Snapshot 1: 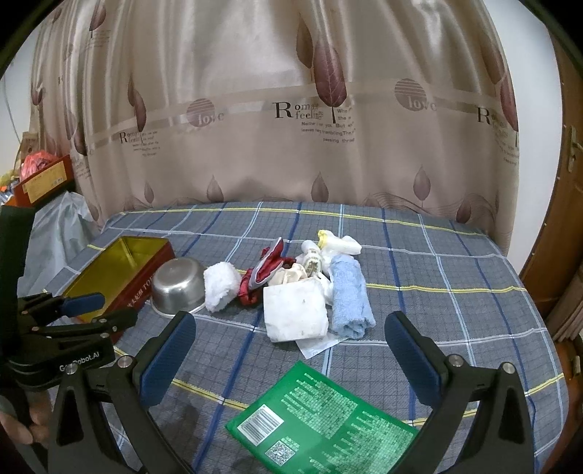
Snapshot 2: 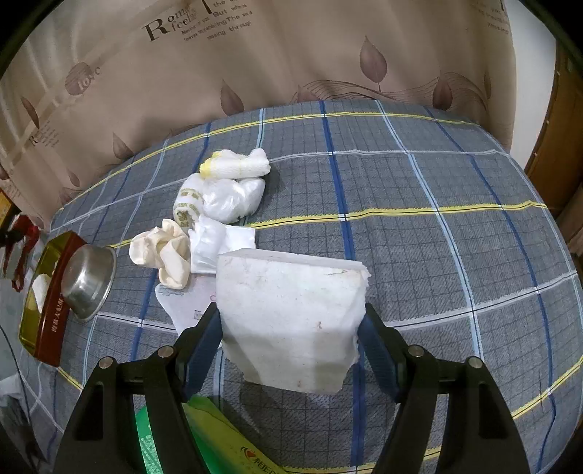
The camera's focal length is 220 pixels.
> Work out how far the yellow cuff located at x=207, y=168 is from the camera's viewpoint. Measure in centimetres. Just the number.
21.0
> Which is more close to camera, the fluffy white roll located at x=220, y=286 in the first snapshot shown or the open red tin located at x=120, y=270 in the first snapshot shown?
fluffy white roll
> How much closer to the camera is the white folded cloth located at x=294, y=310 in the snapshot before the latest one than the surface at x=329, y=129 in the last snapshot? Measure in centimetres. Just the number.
4.9
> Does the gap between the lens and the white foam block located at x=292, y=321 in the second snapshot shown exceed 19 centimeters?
no
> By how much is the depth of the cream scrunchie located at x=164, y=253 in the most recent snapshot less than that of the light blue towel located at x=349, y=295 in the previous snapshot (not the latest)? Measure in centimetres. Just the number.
9.4
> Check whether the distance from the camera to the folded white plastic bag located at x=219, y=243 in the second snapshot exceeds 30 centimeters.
no
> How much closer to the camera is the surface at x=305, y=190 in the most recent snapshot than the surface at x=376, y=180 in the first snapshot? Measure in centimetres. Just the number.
26.5
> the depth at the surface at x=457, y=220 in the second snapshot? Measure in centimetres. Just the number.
18.6
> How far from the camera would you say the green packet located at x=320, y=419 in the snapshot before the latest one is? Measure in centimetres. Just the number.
13.4
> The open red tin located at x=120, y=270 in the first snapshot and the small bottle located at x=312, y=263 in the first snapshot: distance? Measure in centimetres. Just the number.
42.0
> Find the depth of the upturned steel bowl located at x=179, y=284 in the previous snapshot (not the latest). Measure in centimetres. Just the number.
30.8
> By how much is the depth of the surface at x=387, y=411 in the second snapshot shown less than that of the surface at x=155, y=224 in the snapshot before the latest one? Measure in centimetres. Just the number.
44.7
